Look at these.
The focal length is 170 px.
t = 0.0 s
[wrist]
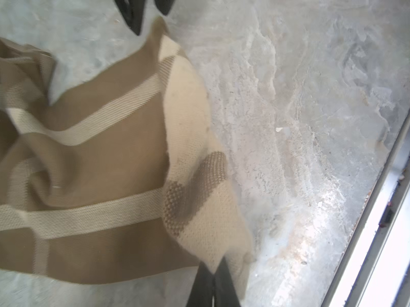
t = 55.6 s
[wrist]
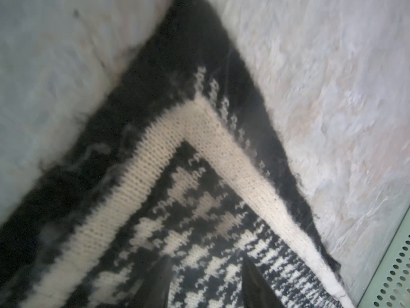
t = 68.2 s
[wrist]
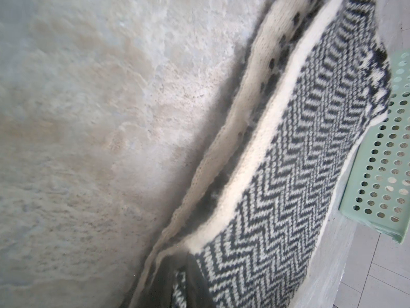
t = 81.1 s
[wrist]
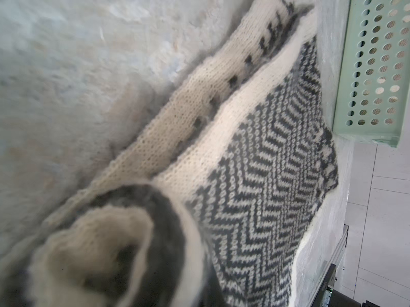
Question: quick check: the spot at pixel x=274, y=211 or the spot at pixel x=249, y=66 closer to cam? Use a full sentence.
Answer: Between the spot at pixel x=249, y=66 and the spot at pixel x=274, y=211, the nearer to the camera turns out to be the spot at pixel x=249, y=66.

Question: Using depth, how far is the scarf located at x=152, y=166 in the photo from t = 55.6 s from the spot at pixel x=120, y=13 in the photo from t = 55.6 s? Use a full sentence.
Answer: The estimated distance from the spot at pixel x=120, y=13 in the photo from t = 55.6 s to the scarf located at x=152, y=166 in the photo from t = 55.6 s is 59 mm.

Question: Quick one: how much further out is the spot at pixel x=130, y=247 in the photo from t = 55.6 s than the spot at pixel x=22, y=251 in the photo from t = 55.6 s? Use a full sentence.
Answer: Along the optical axis, the spot at pixel x=130, y=247 in the photo from t = 55.6 s is offset behind the spot at pixel x=22, y=251 in the photo from t = 55.6 s by 22 mm.

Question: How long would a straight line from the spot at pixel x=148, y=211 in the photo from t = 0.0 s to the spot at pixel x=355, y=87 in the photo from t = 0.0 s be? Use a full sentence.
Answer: Going straight from the spot at pixel x=148, y=211 in the photo from t = 0.0 s to the spot at pixel x=355, y=87 in the photo from t = 0.0 s covers 252 mm.

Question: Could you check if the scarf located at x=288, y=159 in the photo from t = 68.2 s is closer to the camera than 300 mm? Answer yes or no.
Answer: yes

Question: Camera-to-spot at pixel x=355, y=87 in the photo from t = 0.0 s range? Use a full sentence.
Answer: The camera sees the spot at pixel x=355, y=87 in the photo from t = 0.0 s at a depth of 170 mm.

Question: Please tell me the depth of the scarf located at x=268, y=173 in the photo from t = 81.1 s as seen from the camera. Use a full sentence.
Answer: The camera is separated from the scarf located at x=268, y=173 in the photo from t = 81.1 s by 138 mm.

